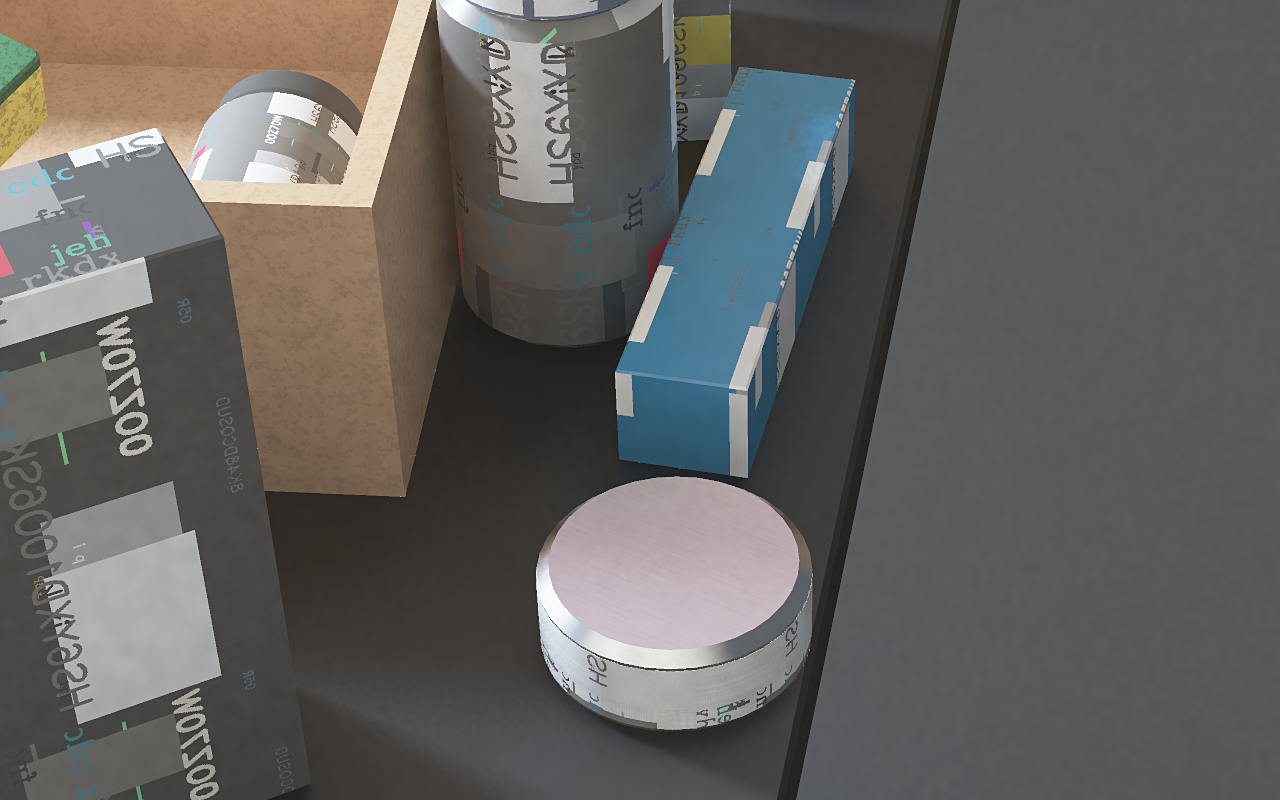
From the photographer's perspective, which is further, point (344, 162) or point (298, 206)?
point (344, 162)

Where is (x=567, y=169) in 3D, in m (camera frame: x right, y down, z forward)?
(-0.024, -0.077, 0.928)

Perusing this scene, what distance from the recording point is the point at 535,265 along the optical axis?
0.956m

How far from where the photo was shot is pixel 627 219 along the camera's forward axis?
95.0 centimetres

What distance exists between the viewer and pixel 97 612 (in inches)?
29.64

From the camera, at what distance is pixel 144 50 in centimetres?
112.3

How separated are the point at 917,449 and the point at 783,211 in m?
1.030

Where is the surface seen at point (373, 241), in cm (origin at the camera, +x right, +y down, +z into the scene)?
(-8.3, -4.9, 85.9)

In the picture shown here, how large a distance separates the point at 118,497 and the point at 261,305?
0.158m

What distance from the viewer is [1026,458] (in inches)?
77.93

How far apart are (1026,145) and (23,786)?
1606 millimetres

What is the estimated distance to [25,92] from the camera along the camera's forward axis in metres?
0.985

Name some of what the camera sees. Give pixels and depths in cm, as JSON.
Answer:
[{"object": "box", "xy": [736, 275], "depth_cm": 94.9}]

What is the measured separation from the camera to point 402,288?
0.907 m

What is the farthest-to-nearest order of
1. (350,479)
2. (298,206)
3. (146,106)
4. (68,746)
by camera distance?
1. (146,106)
2. (350,479)
3. (298,206)
4. (68,746)

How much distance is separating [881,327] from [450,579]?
19.4 cm

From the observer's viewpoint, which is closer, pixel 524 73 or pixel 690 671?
pixel 690 671

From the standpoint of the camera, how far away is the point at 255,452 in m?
0.744
